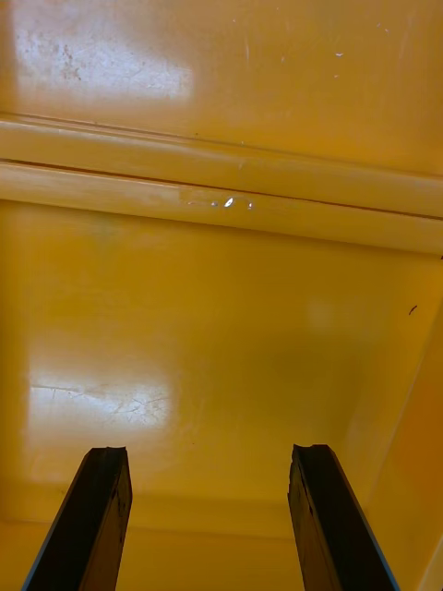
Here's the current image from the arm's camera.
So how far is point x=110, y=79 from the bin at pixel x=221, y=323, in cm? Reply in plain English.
Straight line: 15.6cm.
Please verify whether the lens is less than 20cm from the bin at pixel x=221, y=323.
No.
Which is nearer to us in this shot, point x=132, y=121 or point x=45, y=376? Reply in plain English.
I'd say point x=132, y=121.
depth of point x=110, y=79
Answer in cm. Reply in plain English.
Point x=110, y=79 sits about 19.2cm away.
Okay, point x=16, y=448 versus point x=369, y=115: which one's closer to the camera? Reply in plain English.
Point x=369, y=115 is closer to the camera.
